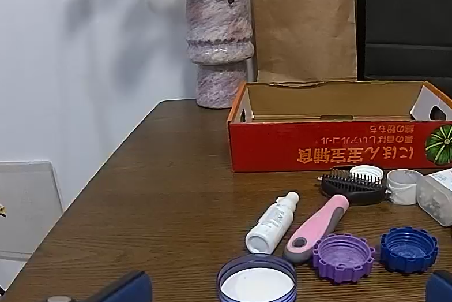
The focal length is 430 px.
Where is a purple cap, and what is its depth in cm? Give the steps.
Position in the image: (342, 257)
Opposite edges: (312, 258), (373, 258)
Size in the image = 373 − 312 = 61 px
Physical size ≈ 5.2 cm
Distance from the camera = focal length × physical size / size in the image = 430 × 5.2 / 61 = 36.7 cm
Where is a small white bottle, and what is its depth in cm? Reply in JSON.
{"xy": [262, 239], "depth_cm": 38.6}
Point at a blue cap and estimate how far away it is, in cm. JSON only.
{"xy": [406, 250], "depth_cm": 38.6}
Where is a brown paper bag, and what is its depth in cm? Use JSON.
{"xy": [303, 15], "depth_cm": 81.8}
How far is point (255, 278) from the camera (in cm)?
36.3
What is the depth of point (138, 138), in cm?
69.9
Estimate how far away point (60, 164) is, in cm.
101.8
